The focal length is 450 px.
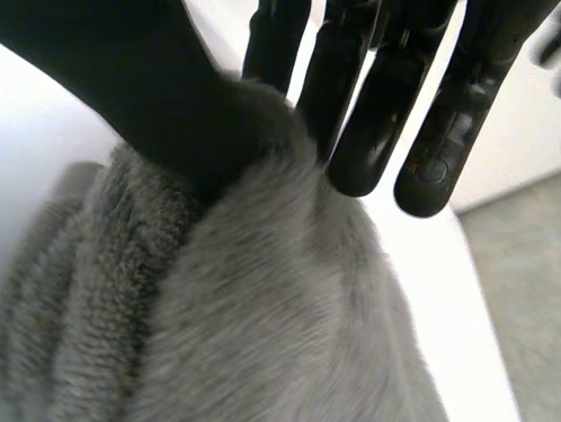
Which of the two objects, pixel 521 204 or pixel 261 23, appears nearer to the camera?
pixel 261 23

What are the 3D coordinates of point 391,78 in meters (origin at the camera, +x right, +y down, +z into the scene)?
(0.034, -0.040, 0.134)

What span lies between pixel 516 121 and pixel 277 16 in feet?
2.174

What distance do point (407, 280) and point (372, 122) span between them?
35.7 cm

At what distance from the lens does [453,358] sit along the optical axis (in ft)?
1.563

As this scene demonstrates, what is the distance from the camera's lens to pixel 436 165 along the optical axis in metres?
0.124

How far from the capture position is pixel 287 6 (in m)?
0.148

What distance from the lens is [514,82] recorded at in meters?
0.637

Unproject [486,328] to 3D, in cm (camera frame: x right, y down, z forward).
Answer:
(30.7, 17.6, 65.7)

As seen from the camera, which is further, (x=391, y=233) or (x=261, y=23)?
(x=391, y=233)

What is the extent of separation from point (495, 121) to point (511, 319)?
1.028 feet

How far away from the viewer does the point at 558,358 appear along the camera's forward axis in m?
0.618

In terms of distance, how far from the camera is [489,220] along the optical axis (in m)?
0.813

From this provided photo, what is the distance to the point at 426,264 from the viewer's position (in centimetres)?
54.3

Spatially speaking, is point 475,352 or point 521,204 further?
point 521,204

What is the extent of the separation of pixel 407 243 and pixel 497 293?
1.028ft

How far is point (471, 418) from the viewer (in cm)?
44.7
